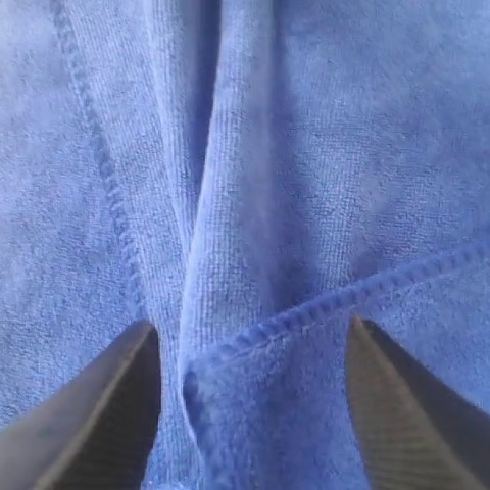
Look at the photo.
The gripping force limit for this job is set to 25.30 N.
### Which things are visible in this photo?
A cloth with stitched edges and two gripper fingers are visible.

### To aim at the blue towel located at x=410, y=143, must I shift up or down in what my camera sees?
up

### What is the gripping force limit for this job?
25.30 N

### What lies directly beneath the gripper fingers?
The cloth

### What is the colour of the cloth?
Blue

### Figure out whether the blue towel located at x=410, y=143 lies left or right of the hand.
right

